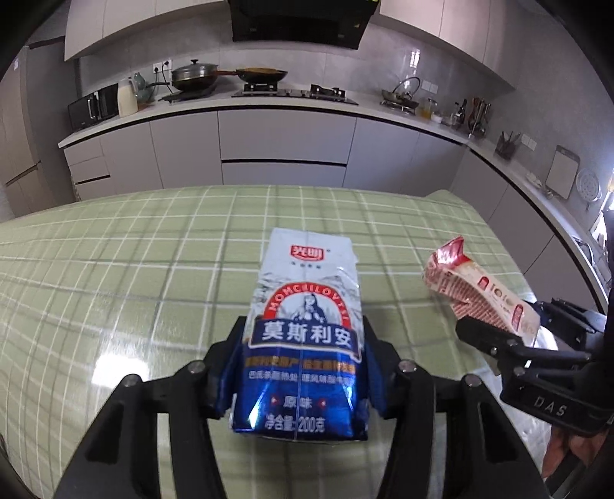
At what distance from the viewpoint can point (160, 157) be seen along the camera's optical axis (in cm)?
118.5

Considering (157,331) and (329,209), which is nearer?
(157,331)

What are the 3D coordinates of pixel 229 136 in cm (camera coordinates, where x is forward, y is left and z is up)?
(115.9, 40.1, 71.8)

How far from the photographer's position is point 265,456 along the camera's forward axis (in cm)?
10.1

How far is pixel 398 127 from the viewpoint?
3.763 ft

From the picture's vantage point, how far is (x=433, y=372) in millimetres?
143

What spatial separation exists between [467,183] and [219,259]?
1.690m

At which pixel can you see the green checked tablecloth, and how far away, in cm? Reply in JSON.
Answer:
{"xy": [115, 269], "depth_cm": 17.7}

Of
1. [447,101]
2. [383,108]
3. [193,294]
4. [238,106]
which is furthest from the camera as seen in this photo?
[447,101]

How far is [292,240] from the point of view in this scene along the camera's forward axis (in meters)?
0.113

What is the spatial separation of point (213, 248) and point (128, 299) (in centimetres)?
9.2

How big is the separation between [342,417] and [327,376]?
1.5 centimetres

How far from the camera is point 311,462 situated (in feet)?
0.329

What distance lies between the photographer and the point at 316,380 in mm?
69

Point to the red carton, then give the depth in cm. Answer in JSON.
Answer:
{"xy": [472, 284], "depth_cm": 12.5}

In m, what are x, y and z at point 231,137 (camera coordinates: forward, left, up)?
(1.167, 0.386, 0.712)

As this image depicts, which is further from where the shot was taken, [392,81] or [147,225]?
[392,81]

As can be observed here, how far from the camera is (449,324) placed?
173 millimetres

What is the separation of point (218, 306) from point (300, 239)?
0.093 m
